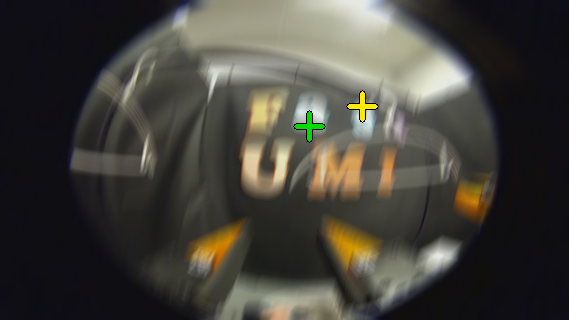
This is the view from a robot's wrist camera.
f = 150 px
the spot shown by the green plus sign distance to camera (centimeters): 85.0
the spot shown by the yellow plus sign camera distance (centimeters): 88.5
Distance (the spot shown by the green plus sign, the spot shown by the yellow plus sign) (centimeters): 50.0
